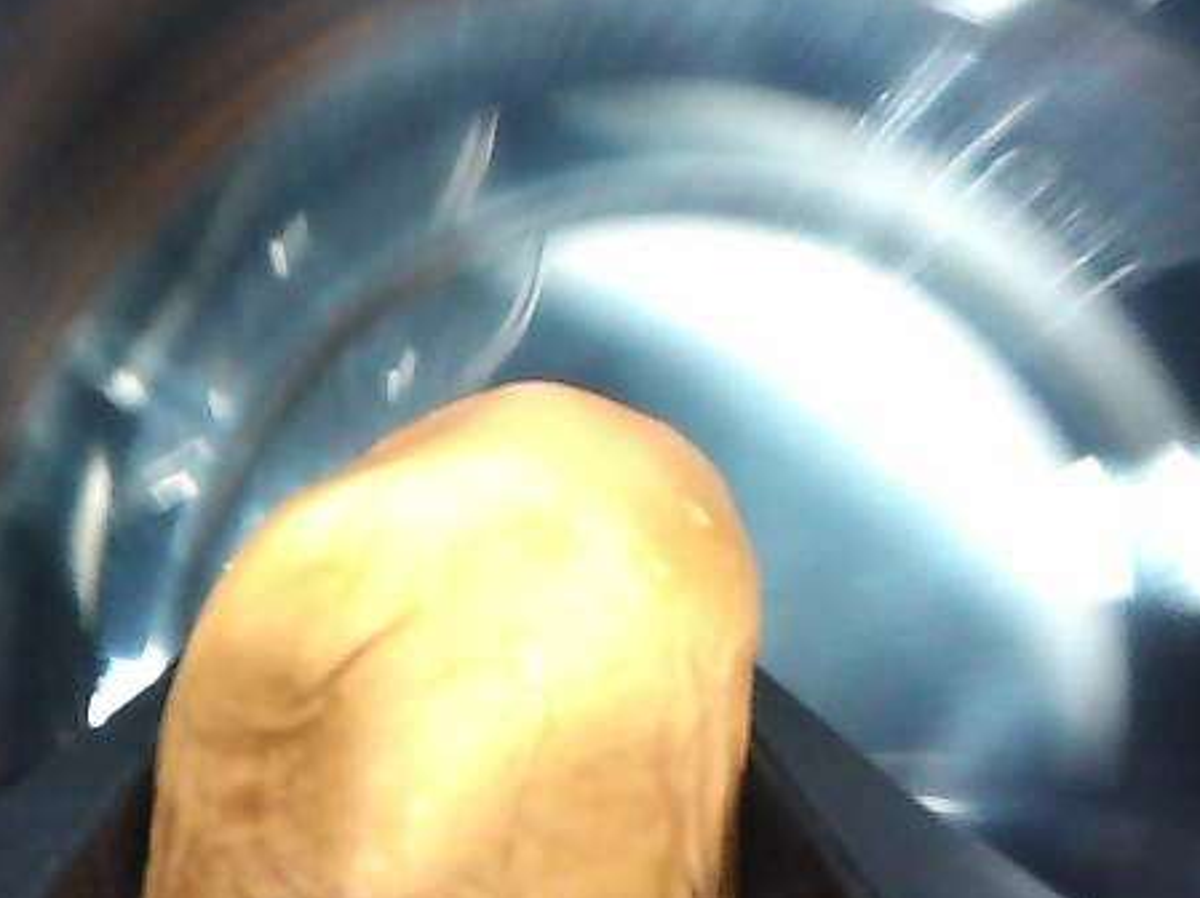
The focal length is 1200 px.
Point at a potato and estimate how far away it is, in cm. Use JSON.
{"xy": [453, 746], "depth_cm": 8.4}
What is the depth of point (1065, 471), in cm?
16.4
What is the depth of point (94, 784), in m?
0.09
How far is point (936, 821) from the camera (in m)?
0.09
